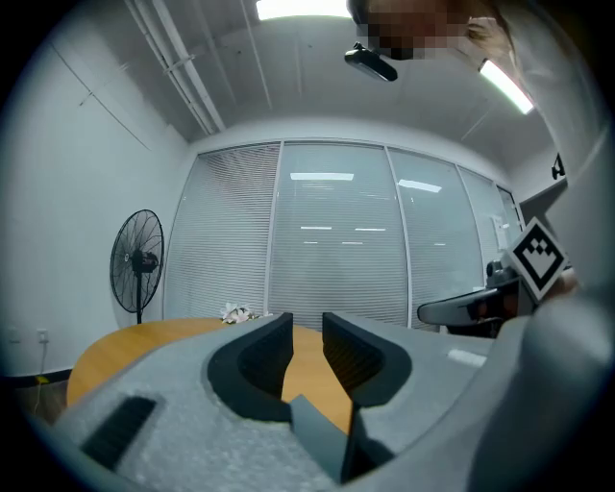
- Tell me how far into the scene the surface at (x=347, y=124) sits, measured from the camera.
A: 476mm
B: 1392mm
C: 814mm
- B
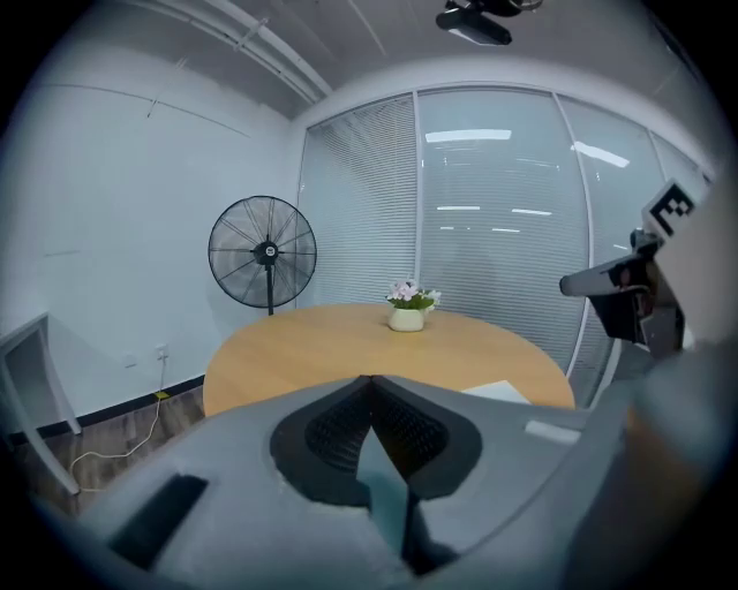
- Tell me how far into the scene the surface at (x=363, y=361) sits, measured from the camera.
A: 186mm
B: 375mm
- B
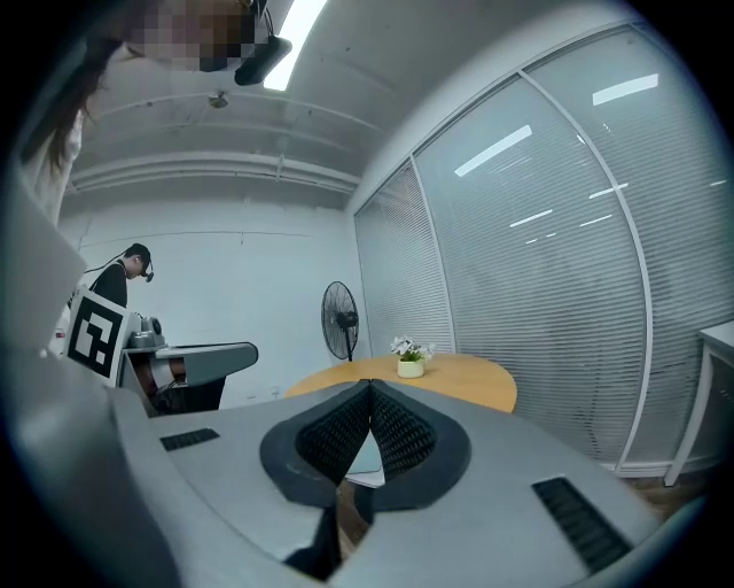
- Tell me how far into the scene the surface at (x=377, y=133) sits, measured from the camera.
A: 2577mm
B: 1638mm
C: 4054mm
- B
